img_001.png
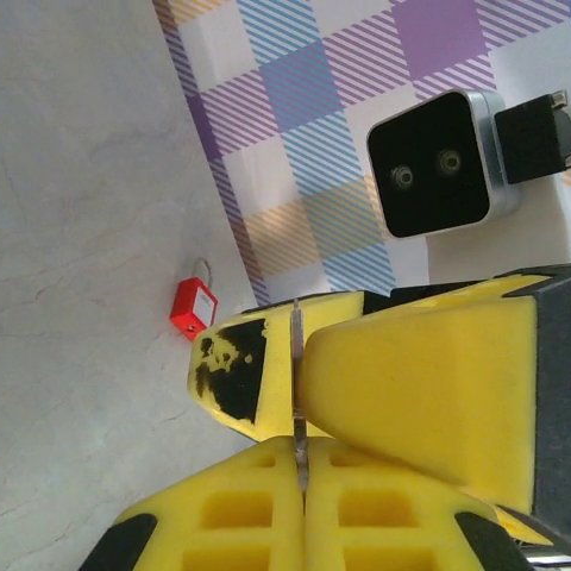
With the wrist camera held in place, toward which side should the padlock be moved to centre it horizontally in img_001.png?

right

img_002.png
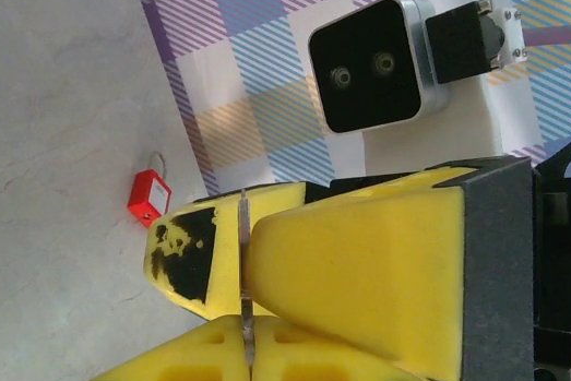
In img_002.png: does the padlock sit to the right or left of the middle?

left

